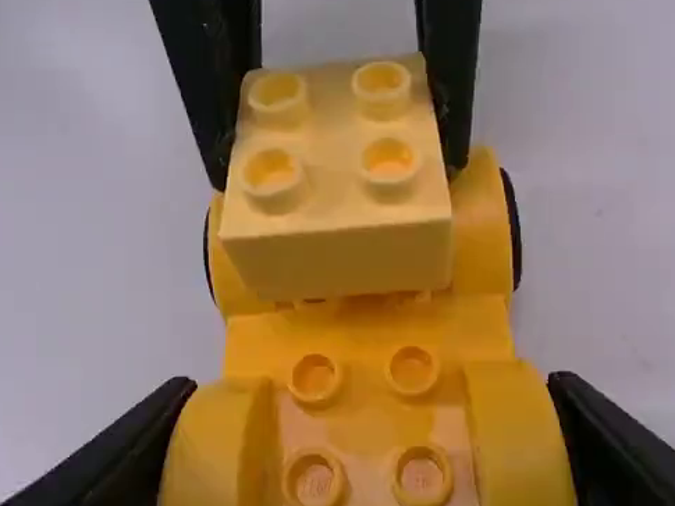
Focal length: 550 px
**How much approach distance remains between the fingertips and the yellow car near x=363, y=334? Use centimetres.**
0.7 cm.

